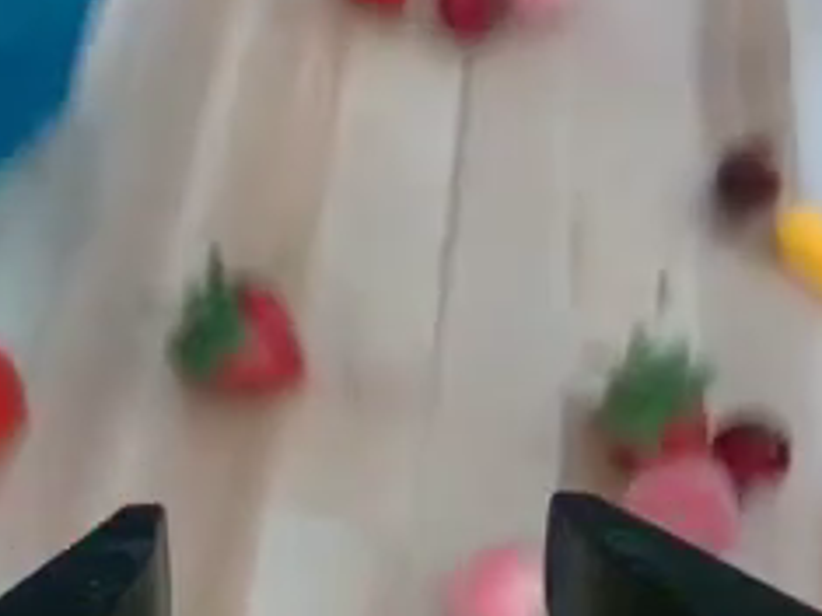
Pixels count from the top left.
**Would a ruler show the strawberry at x=232, y=344 as wider than 0.97in? Write 1 for yes and 0 for no.**
1

